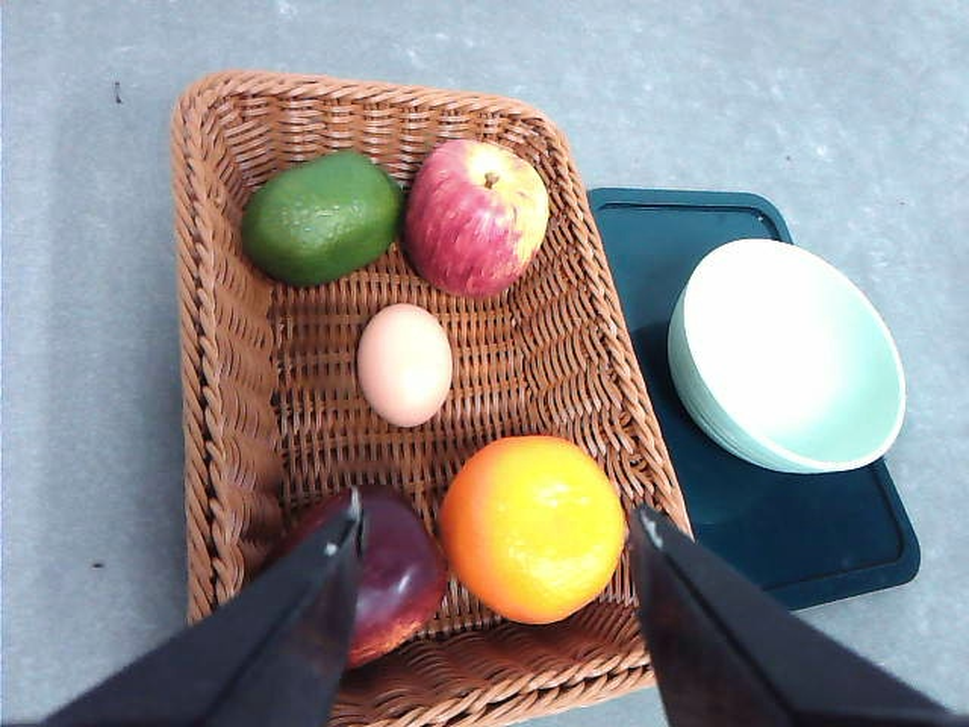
- width of the apple at 476,223 in scene: 0.067 m
- the pale egg at 405,349 grasp width: 0.043 m
- nearest to cam (the pale egg at 405,349|the tray at 819,538): the pale egg
